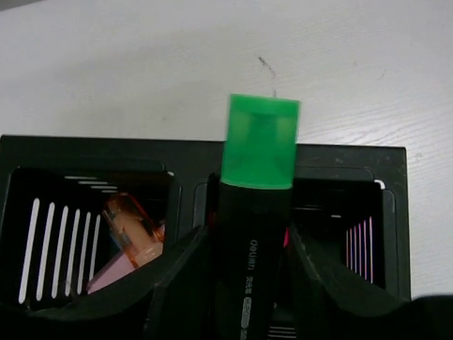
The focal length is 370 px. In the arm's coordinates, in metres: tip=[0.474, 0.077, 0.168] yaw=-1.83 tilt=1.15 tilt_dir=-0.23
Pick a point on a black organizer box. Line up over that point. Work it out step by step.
Black organizer box: at (73, 173)
Going straight down, the gripper lands at: (248, 232)
Offset right in the image ≈ -0.086 m
Offset up in the image ≈ 0.032 m
Image right, in the arm's axes = (cos(yaw), sin(yaw)) = (cos(-1.83), sin(-1.83)) = (-0.256, -0.967)
Image up, in the arm's axes = (-sin(yaw), cos(yaw)) = (0.967, -0.256)
Move = offset right × image right + offset up × image up = -0.086 × (-0.256, -0.967) + 0.032 × (0.967, -0.256) = (0.053, 0.075) m
Goal = tip + move = (0.474, 0.077) + (0.053, 0.075) = (0.527, 0.152) m
Length of the move = √(0.053² + 0.075²) = 0.092 m
Lined up to begin with (within 0.02 m)? 0.092 ≥ 0.02, so no
